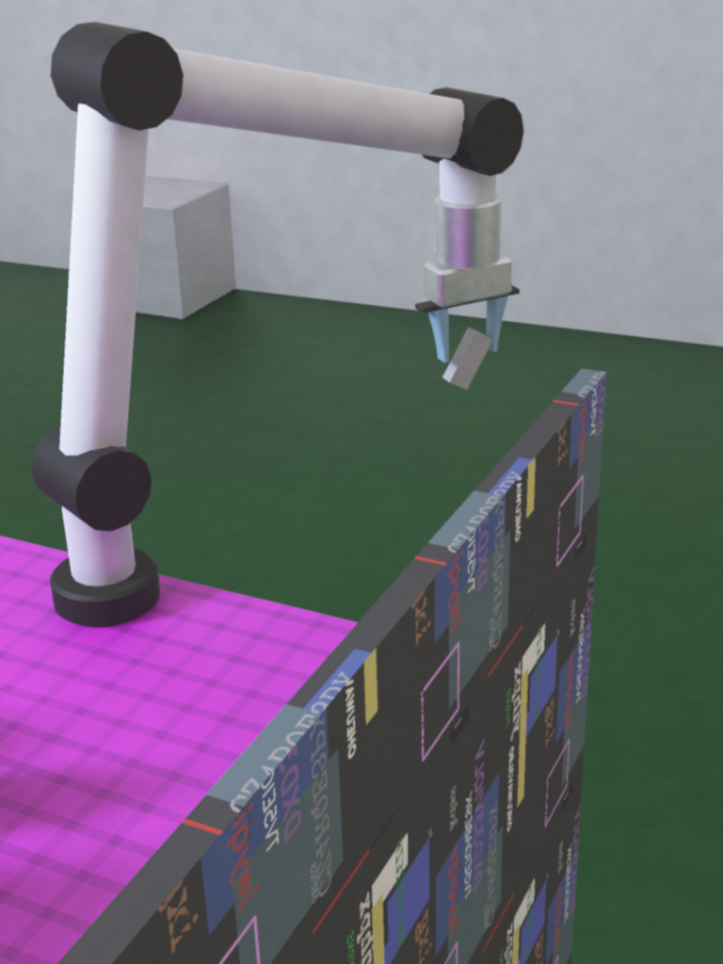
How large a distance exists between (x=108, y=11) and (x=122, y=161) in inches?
121.32

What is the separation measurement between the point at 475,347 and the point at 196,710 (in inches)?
22.56

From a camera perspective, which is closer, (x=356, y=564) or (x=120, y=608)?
(x=120, y=608)

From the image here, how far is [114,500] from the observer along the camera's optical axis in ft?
4.024

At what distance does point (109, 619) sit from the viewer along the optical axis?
126.5 cm

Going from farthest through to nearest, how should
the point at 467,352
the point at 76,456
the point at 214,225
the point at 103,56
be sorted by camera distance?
1. the point at 214,225
2. the point at 467,352
3. the point at 76,456
4. the point at 103,56

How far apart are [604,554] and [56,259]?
2471 mm

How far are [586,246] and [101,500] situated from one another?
2678 mm

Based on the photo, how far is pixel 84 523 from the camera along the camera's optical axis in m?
1.243

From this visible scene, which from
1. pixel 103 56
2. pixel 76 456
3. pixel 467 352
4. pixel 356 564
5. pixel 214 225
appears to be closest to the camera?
pixel 103 56

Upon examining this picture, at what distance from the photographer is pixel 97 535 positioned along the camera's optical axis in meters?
1.248

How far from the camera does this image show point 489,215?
1.420 metres

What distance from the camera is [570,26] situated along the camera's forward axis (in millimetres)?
3436

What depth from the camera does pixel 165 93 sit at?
1120mm

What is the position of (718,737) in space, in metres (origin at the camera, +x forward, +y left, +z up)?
(2.125, -0.567, -0.405)

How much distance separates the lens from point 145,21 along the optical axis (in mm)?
3916

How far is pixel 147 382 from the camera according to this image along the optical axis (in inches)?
138.37

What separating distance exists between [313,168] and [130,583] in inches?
110.74

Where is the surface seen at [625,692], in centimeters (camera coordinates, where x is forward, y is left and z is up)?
(223.9, -44.1, -35.2)

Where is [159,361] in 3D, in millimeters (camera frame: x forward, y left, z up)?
(3651, 550, 330)

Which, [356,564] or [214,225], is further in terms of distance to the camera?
[214,225]

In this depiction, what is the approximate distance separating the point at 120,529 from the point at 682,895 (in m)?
1.011

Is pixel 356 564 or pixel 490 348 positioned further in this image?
pixel 356 564
